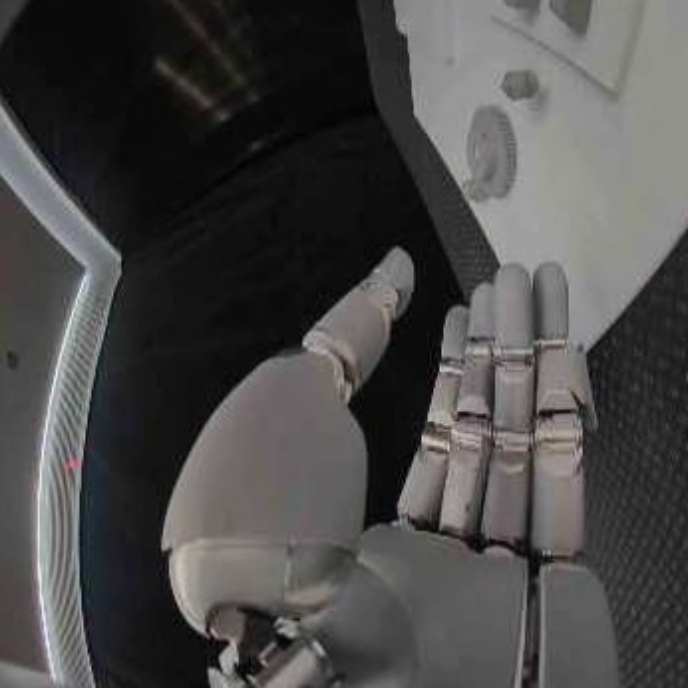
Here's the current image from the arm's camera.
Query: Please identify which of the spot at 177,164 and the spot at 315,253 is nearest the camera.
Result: Looks like the spot at 315,253.
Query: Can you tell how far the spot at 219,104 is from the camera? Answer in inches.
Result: Looks like 37.2 inches.
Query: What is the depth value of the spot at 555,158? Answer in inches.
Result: The depth is 4.7 inches.
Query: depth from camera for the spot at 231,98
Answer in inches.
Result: About 37.0 inches.
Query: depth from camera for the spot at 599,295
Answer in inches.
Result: Roughly 4.4 inches from the viewpoint.
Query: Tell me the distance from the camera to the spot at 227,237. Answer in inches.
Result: Depth: 44.0 inches.
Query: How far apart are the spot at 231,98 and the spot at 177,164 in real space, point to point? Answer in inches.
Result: approx 15.2 inches
